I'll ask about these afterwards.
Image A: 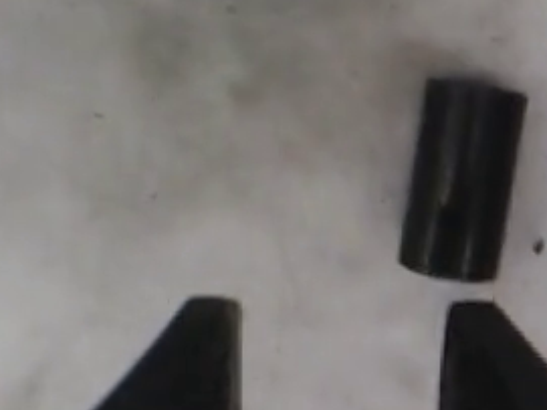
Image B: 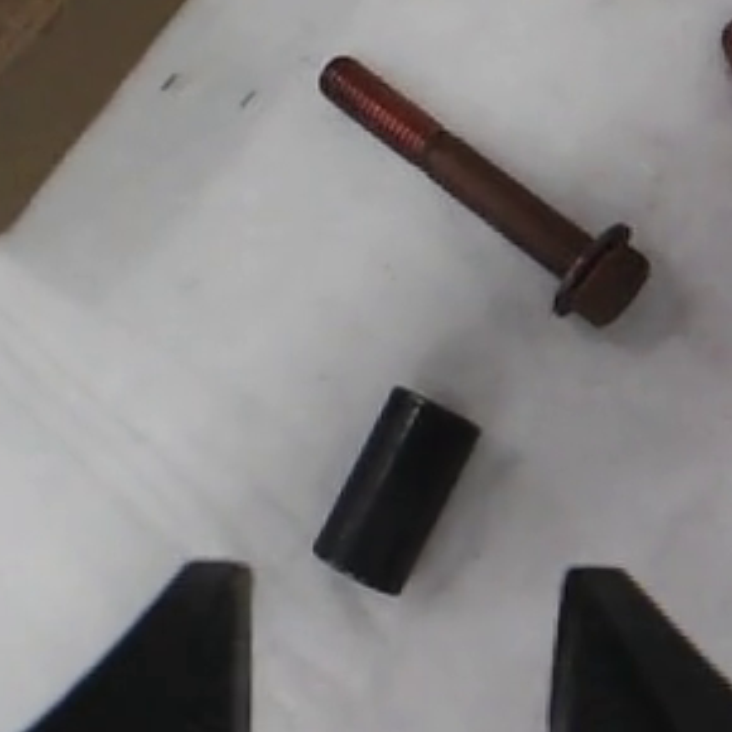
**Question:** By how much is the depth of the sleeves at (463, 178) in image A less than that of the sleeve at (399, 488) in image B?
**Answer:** 4.7 cm

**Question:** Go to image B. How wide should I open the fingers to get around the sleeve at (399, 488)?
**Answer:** 1.8 cm

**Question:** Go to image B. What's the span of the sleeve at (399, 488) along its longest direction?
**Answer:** 3.3 cm

